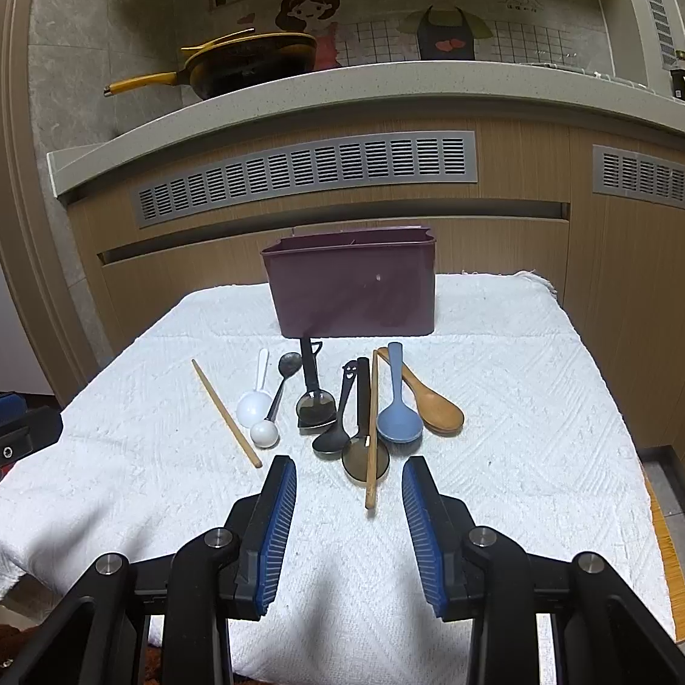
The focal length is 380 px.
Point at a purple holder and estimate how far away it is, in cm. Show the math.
Pixel: (354, 282)
Opposite edges: (270, 287), (434, 280)
Size in the image = √((434 - 270)² + (287 - 280)²) = 164 px
Real size ≈ 17.9 cm
Distance = focal length · real size / size in the image = 380 · 17.9 / 164 = 41.5 cm
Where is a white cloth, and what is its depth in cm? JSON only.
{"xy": [144, 469], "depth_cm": 27.2}
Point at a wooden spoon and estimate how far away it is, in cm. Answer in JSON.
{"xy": [441, 417], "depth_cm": 27.9}
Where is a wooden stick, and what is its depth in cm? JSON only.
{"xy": [243, 441], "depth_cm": 29.0}
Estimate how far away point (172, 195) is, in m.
0.556
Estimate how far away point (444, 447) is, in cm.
26.4
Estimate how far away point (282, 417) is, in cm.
31.6
